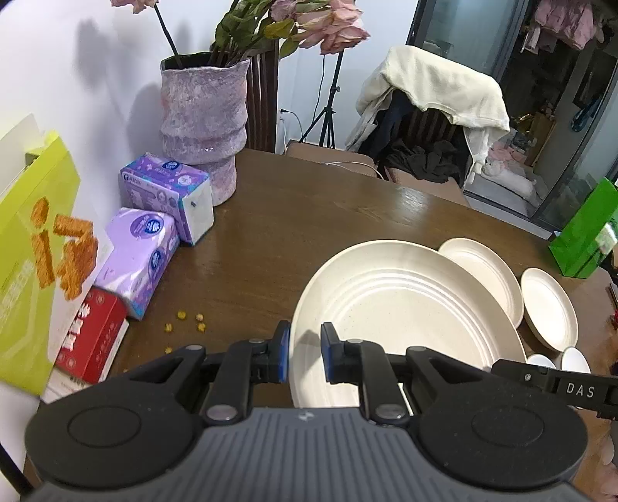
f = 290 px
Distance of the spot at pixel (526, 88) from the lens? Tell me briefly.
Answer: Around 245.0 cm.
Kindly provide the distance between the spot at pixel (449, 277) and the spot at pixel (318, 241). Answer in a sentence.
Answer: I get 27.2 cm.
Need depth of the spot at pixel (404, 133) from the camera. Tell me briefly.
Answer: Around 119.9 cm.
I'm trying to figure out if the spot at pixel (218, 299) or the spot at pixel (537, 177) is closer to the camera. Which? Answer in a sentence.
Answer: The spot at pixel (218, 299) is the nearer one.
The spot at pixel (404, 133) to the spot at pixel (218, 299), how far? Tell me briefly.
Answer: Around 118.7 cm.
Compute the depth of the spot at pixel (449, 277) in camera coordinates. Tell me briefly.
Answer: Close to 22.1 cm.
